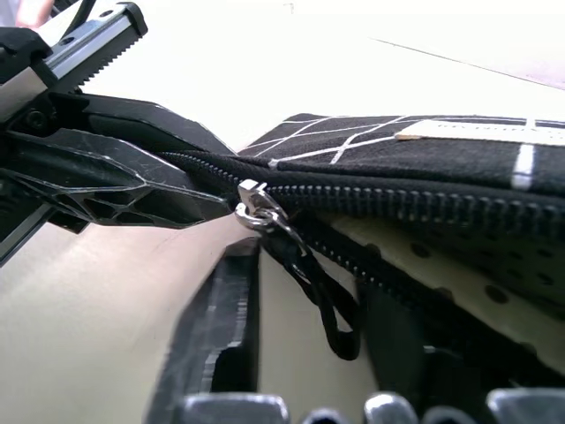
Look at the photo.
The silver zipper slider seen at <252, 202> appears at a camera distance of 7.6 cm.
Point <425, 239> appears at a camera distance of 6.5 cm.
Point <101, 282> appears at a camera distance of 18.1 cm.
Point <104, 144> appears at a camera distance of 8.8 cm.
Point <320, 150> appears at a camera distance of 8.5 cm.
